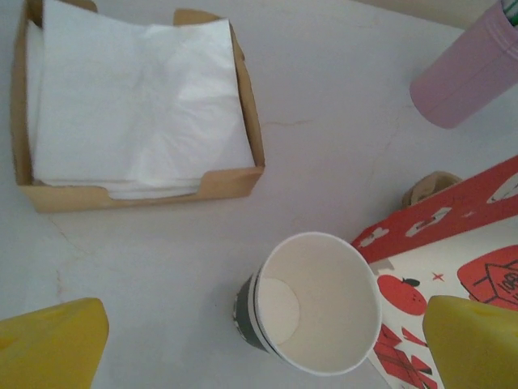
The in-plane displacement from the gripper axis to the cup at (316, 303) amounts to 4.7 cm right and 13.5 cm down.
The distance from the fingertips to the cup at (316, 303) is 20.0 cm.
